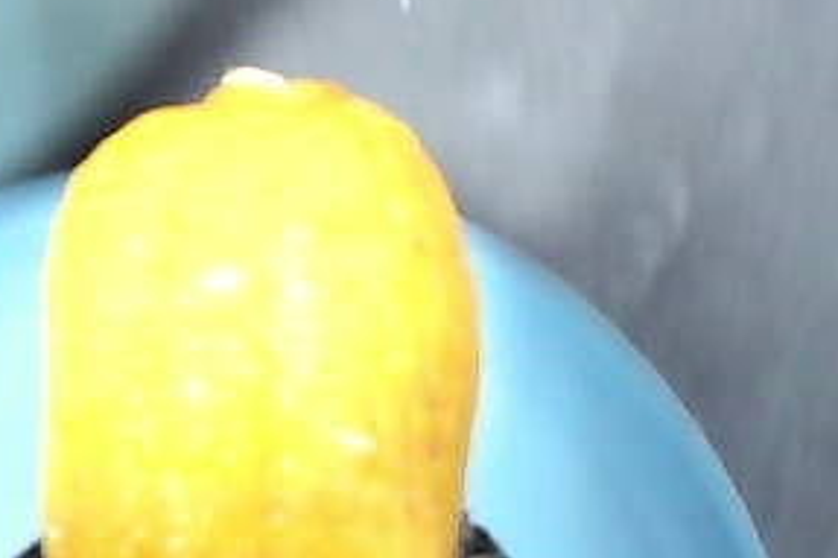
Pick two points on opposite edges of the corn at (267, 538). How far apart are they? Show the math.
Real span ≈ 3.3 cm
Opposite edges: (44, 535), (459, 542)
Apparent span = √((459 − 44)² + (542 − 535)²) = 415 px
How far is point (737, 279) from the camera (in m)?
0.255
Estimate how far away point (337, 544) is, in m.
0.095
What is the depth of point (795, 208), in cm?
25.7
